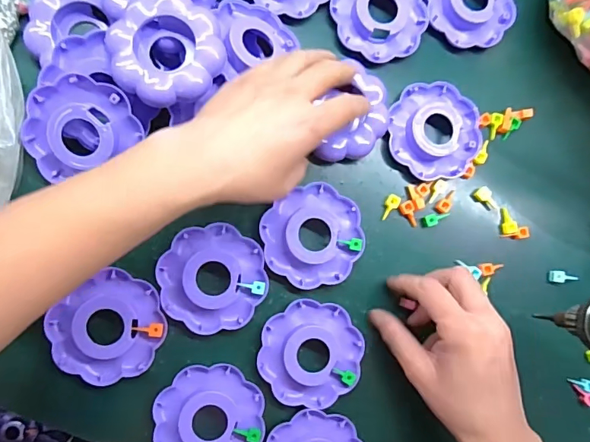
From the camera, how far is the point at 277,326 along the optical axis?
1.205 feet

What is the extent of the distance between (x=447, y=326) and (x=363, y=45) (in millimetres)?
250

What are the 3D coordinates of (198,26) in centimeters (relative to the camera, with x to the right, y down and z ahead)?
(-7.3, -14.4, 33.8)

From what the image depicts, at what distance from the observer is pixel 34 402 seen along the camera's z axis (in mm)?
327

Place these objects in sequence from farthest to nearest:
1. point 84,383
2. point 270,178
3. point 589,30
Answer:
point 589,30 > point 84,383 > point 270,178

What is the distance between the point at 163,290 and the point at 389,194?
0.209 meters

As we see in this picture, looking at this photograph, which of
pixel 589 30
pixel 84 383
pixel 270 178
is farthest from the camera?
pixel 589 30

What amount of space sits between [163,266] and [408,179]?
0.223 meters

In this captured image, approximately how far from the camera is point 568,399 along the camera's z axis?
423 mm

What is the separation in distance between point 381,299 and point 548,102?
238 mm

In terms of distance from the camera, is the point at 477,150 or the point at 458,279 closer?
the point at 458,279

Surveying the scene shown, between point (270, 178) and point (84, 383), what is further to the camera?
point (84, 383)

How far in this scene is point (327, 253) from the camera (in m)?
0.371

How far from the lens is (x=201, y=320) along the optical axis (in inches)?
13.97

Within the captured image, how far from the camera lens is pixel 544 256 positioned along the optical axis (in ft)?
1.413

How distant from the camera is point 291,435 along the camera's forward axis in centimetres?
36.0

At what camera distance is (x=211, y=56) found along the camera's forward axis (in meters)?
0.334

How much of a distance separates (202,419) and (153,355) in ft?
0.207

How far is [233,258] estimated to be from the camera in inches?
14.15

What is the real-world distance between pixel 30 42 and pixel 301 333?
31.2cm

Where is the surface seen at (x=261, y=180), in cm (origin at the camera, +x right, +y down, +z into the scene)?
(-2.2, -2.6, 29.1)

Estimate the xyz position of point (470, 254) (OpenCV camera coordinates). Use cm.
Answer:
(15.7, 3.1, 41.4)

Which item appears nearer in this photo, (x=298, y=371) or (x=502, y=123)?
(x=298, y=371)
